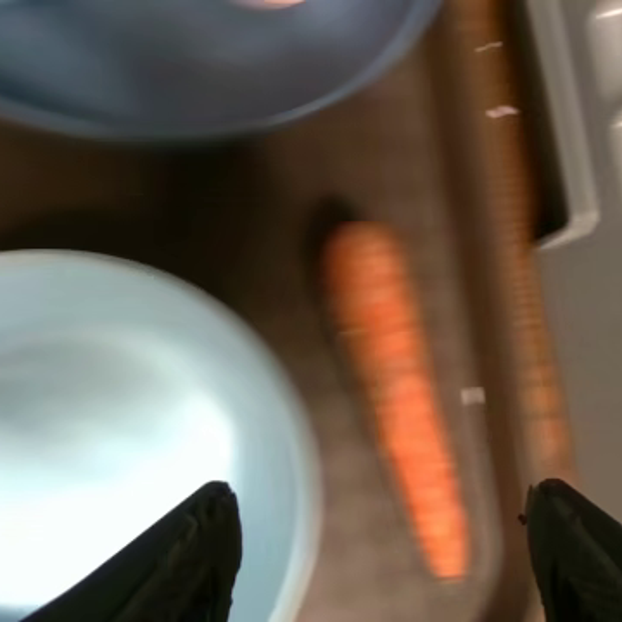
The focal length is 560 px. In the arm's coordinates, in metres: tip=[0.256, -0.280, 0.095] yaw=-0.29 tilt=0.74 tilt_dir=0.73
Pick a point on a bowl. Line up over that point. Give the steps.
Bowl: pixel (50, 387)
Spot straight below the gripper: (251, 458)
Error right in the picture ≈ -0.058 m
Error up in the picture ≈ 0.021 m
Picture right, in the arm's axes = (cos(yaw), sin(yaw)) = (cos(-0.29), sin(-0.29)) = (0.958, -0.286)
Picture up, in the arm's axes = (-sin(yaw), cos(yaw)) = (0.286, 0.958)
Move = error right · picture right + error up · picture up = -0.058 · (0.958, -0.286) + 0.021 · (0.286, 0.958) = (-0.050, 0.037) m
Goal = tip + move = (0.256, -0.280) + (-0.050, 0.037) = (0.206, -0.243) m
Distance to move = √((-0.050)² + 0.037²) = 0.062 m
Lined up before the move (within 0.02 m)? 0.062 ≥ 0.02, so no
